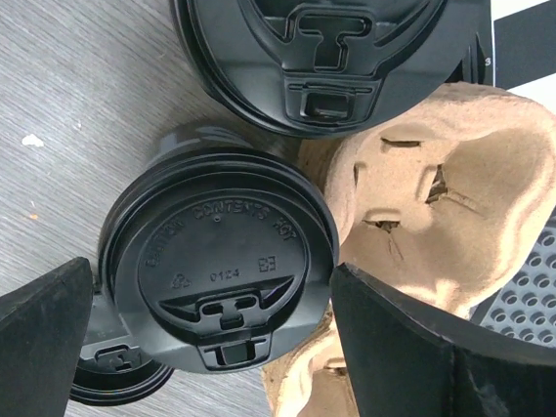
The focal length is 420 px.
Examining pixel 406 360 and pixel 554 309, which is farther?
pixel 554 309

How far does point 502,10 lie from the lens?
207 millimetres

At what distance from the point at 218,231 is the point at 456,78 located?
15.4 cm

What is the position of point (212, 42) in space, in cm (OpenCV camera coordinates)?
(-1.7, -4.3, 10.8)

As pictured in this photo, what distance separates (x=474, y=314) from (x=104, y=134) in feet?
0.942

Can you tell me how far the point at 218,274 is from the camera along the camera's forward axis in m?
0.140

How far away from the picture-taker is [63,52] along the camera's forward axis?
0.632ft

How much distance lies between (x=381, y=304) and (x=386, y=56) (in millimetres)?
67

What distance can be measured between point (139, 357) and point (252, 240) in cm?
18.6

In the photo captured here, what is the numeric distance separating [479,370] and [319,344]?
0.148 meters

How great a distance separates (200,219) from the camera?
130 millimetres

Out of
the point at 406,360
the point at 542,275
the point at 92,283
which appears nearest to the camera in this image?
the point at 406,360

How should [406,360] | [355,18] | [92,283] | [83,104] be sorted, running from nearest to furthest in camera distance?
[406,360], [355,18], [92,283], [83,104]

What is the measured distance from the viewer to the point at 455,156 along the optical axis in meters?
0.222

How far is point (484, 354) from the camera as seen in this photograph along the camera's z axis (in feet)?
0.230

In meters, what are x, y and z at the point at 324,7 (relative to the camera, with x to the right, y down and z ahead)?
(0.012, -0.053, 0.114)

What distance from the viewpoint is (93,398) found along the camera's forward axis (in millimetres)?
267

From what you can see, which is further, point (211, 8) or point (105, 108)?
point (105, 108)

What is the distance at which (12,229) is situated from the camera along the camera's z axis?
228 millimetres

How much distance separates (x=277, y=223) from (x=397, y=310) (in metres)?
0.051

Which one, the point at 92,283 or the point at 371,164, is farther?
the point at 371,164

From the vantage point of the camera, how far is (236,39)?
10.9 cm

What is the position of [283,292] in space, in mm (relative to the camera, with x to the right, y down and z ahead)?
(2, 29, 148)
